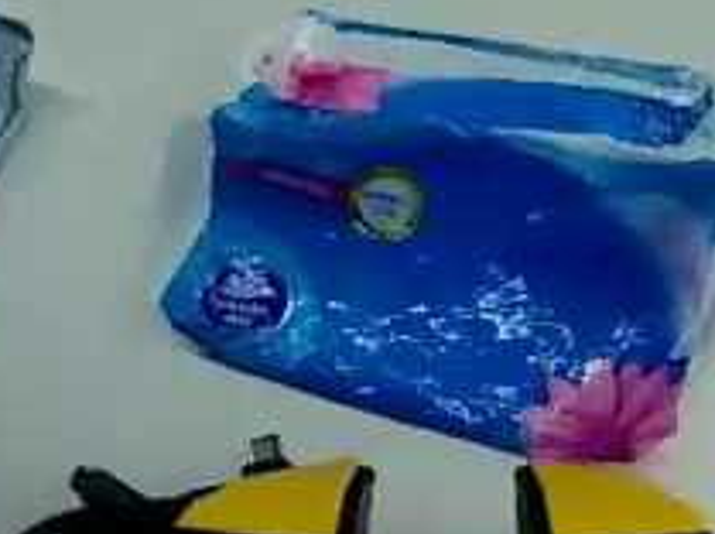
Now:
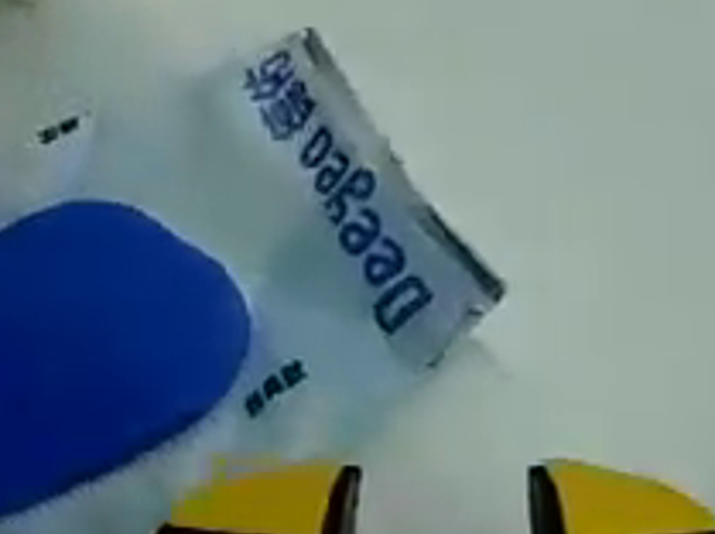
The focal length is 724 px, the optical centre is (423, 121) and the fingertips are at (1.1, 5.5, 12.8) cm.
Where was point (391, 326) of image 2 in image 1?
out of view
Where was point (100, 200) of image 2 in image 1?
out of view
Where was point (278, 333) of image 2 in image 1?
out of view
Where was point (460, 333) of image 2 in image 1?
[20, 75]
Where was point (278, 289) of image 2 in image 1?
out of view
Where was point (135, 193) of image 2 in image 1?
out of view
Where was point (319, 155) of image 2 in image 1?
out of view
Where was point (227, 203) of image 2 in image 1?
out of view
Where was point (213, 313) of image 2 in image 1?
out of view
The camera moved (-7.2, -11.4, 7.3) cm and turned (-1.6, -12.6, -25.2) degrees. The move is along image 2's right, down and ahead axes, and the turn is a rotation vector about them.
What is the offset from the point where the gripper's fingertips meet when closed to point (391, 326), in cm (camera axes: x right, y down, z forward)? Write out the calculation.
In image 1: out of view, so can't triangulate
Estimated depth ≈ 16.5 cm
Right of the camera = (x − centre x) × depth / focal length = (391 − 423) × 16.5 / 724 = -0.7 cm
Down from the camera = (y − centre y) × depth / focal length = (326 − 121) × 16.5 / 724 = 4.7 cm
From the fingertips = (right, down, depth) − fingertips = (-0.7, 4.7, 16.5) − (1.1, 5.5, 12.8) = (-1.8, -0.8, 3.7) cm
If I closed now, would that point be between the fingertips? no
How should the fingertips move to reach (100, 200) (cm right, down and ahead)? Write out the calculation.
In image 1: out of view, so can't triangulate
Estimated depth ≈ 18.9 cm
Right of the camera ≈ -9.1 cm
Down from the camera ≈ 2.2 cm
From the fingertips = (right, down, depth) − fingertips = (-9.1, 2.2, 18.9) − (1.1, 5.5, 12.8) = (-10.2, -3.3, 6.1) cm
If I closed now, would that point be between the fingertips? no
